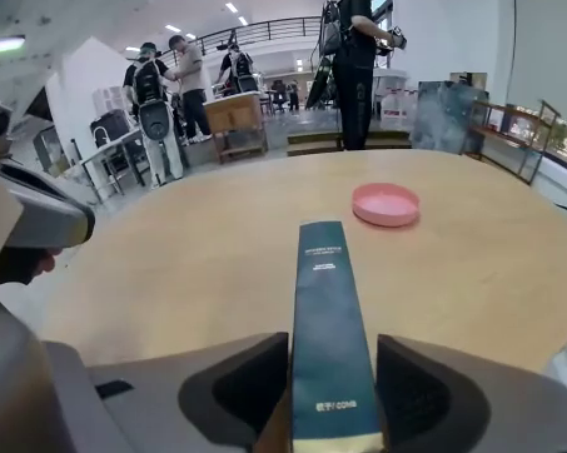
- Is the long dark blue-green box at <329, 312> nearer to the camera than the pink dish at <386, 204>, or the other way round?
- The long dark blue-green box is closer to the camera.
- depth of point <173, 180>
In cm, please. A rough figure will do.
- Somewhere near 236 centimetres.
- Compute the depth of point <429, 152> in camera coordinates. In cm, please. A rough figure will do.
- I'd say 39 centimetres.
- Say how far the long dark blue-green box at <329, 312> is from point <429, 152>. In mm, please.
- About 520 millimetres.
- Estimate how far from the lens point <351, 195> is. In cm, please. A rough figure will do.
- Roughly 25 centimetres.
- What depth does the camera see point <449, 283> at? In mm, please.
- 110 millimetres, roughly.
